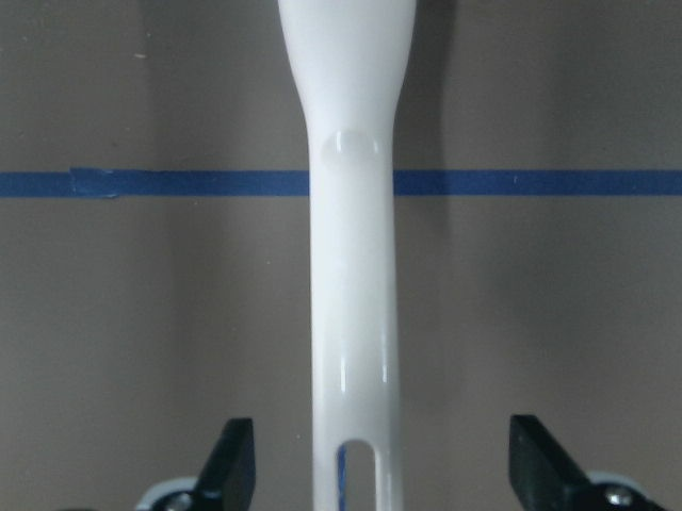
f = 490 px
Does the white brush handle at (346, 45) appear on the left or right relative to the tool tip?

left

